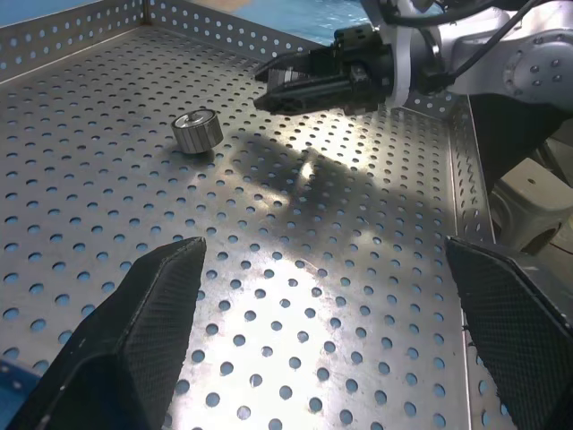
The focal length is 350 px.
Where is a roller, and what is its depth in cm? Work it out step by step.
Pixel: (196, 131)
Endpoints: (176, 139), (219, 125)
Apparent size = √((219 − 176)² + (139 − 125)²) = 45 px
Actual size ≈ 3.5 cm
Depth = focal length × actual size / apparent size = 350 × 3.5 / 45 = 27.2 cm
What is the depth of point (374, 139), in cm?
35.4
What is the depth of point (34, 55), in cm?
33.1
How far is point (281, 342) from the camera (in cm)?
18.6
